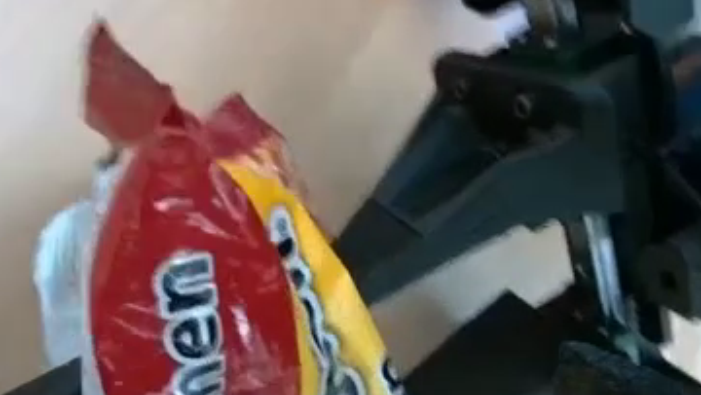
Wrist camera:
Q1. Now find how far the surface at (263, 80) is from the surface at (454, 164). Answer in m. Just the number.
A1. 0.058

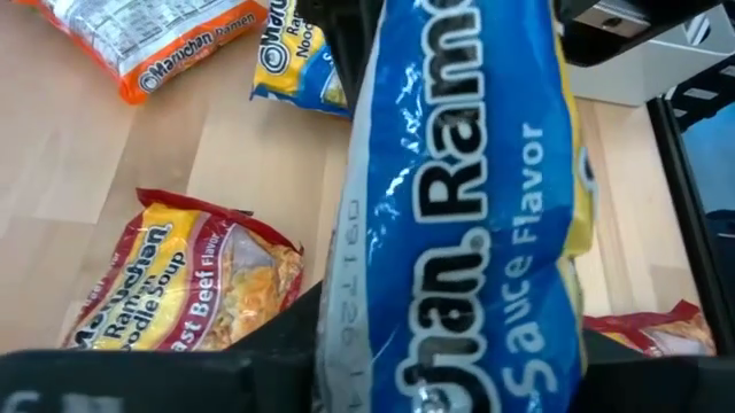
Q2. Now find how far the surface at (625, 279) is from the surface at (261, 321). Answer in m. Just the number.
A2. 0.290

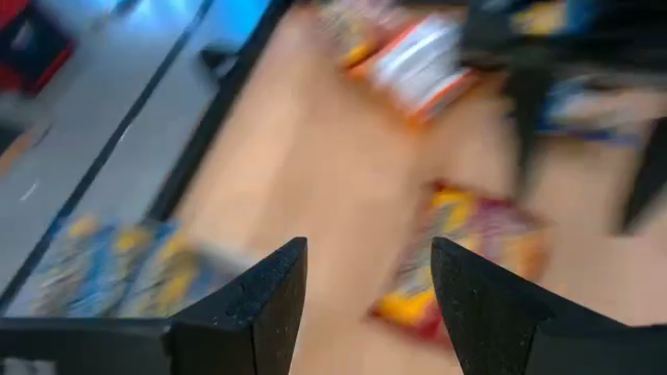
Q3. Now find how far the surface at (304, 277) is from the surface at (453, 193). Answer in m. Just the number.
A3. 0.246

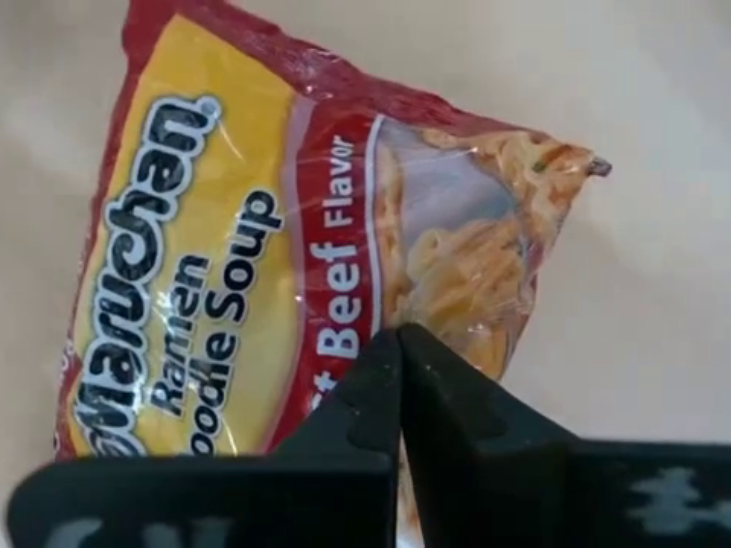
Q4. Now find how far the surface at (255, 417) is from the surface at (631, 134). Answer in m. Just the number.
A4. 0.117

